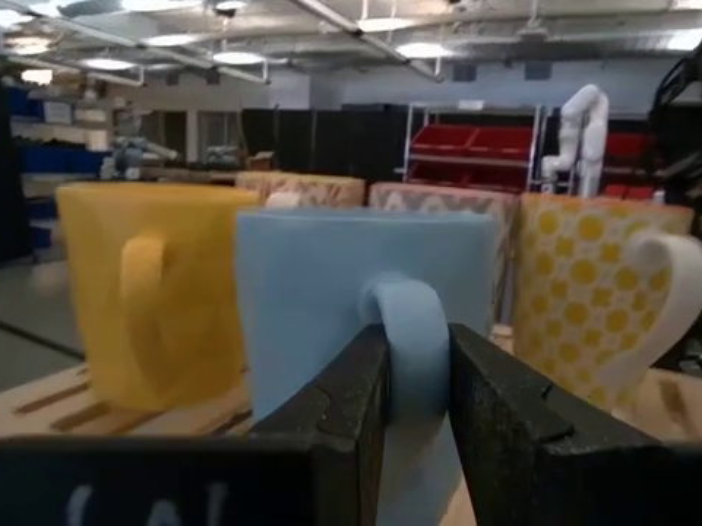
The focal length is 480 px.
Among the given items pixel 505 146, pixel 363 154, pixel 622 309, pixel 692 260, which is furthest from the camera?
pixel 363 154

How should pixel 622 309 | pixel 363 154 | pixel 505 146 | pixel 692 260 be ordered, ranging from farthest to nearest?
pixel 363 154 > pixel 505 146 > pixel 622 309 > pixel 692 260

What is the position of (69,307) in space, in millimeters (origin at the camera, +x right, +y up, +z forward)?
(-1973, -314, 3429)

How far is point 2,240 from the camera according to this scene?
4.121 meters

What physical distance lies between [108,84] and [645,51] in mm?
5670

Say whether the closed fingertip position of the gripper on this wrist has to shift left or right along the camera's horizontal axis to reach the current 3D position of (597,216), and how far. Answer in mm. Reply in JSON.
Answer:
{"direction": "right", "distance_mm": 96}

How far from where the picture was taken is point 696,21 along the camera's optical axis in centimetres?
388.6

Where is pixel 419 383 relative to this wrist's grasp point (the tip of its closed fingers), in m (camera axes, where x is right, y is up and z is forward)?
(-0.003, -0.004, -0.015)

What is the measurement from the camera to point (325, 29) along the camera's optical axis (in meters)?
5.096

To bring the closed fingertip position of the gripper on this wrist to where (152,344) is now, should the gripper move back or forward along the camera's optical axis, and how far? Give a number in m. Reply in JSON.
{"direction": "forward", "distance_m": 0.080}

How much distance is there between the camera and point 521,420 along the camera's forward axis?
0.205 feet

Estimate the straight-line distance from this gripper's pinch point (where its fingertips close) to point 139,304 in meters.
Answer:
0.114

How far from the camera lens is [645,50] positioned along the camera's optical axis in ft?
14.359

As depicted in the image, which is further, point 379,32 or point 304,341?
point 379,32

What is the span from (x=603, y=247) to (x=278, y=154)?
16.870ft

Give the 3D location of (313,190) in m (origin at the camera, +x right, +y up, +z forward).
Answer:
(-0.021, 0.042, 0.280)

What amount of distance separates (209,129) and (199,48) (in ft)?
3.057

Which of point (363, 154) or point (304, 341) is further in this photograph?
point (363, 154)

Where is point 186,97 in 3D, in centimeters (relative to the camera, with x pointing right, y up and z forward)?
(-186.6, 189.1, 551.2)

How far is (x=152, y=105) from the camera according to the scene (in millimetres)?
5530

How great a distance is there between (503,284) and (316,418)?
0.711ft

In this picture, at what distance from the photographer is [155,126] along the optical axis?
213.61 inches

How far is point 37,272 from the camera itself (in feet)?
13.845

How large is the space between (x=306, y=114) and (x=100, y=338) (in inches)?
200.22

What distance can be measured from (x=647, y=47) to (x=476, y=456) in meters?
5.473

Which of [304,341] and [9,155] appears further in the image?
[9,155]

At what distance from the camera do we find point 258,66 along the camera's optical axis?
17.785 feet
